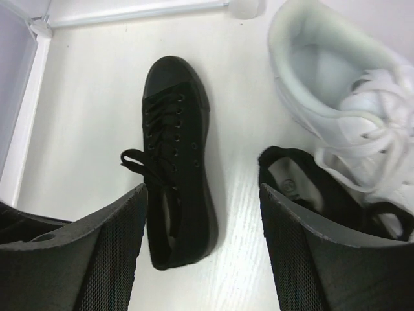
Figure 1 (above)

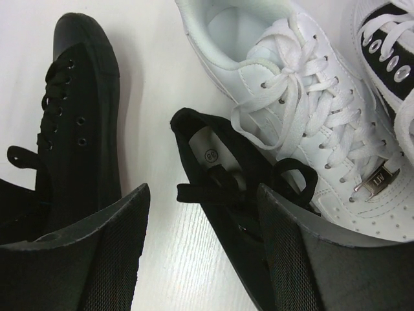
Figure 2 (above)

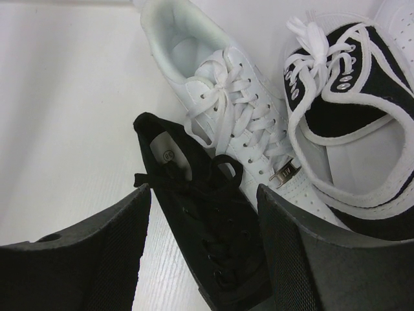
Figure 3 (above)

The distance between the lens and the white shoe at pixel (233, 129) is 7.9 inches.
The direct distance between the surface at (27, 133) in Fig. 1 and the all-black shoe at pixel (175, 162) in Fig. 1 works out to 14.3 inches.
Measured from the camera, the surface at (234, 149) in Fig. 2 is 7.6 inches away.
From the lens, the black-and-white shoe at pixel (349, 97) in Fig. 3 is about 6.5 inches away.
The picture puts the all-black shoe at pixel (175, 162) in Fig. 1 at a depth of 10.7 inches.
